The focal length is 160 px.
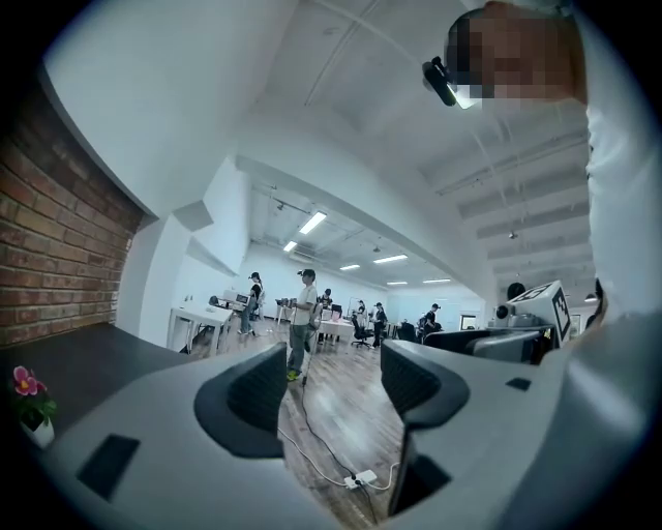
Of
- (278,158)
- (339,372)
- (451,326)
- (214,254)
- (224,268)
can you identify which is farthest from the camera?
(451,326)

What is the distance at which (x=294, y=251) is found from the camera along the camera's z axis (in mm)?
4953

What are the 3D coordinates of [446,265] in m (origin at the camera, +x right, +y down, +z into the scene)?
(1.981, -0.024, 2.346)

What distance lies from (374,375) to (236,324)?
367.4 cm

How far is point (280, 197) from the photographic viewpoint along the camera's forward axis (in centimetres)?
294.3

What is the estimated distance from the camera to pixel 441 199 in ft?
7.966

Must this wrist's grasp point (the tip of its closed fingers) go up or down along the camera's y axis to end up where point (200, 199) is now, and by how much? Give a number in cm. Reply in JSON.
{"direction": "up", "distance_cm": 46.3}

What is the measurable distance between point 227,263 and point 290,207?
69.56 inches

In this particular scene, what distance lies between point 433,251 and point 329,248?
3.172m

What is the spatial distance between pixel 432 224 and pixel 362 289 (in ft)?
10.220

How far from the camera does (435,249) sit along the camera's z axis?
2.147 metres

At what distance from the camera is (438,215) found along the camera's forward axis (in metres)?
2.300

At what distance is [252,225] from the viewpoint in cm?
436.7

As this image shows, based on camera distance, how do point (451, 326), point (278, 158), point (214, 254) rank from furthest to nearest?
point (451, 326) > point (214, 254) > point (278, 158)

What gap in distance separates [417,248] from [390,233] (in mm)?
559

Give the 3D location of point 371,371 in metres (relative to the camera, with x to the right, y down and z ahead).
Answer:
(0.826, 2.110, 2.783)

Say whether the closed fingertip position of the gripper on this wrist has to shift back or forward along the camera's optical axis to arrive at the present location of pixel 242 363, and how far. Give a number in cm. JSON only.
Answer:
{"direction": "back", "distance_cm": 5.3}

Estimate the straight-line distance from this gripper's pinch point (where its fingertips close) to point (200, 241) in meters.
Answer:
1.773

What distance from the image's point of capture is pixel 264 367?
67 mm

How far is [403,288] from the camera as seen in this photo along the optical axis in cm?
472.3

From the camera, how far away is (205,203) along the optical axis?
805mm

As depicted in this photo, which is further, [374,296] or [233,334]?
[374,296]

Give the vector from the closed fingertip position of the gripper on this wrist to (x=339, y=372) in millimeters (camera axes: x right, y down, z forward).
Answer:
(153, 1877, 2451)

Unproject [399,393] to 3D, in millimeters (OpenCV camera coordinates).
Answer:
(35, 65, 63)

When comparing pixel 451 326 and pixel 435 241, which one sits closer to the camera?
pixel 435 241

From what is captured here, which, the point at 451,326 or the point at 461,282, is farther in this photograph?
the point at 451,326

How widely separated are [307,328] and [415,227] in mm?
2013
